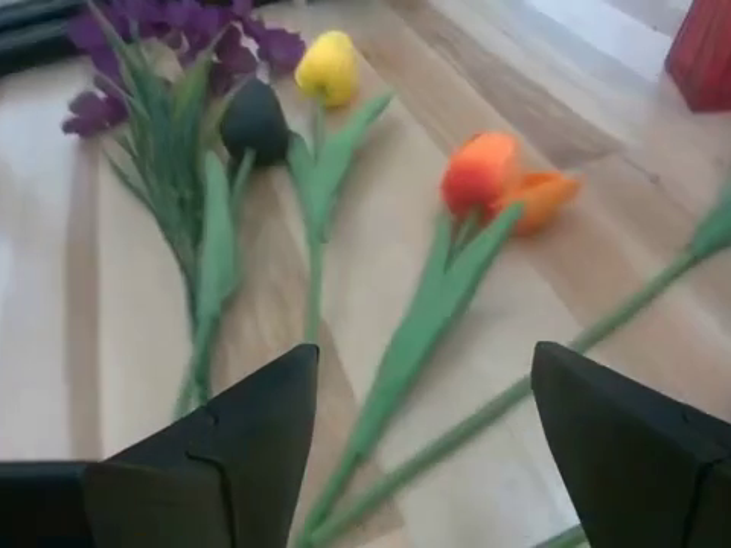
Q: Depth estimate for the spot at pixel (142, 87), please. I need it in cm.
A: 28.2 cm.
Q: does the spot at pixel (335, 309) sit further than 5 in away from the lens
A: Yes.
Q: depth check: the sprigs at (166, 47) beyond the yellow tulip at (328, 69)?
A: Yes.
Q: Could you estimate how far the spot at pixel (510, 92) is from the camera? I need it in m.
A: 0.283 m.
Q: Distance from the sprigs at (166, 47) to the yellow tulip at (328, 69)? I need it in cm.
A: 13.3 cm.
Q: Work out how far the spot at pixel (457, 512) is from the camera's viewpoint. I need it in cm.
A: 14.7 cm.
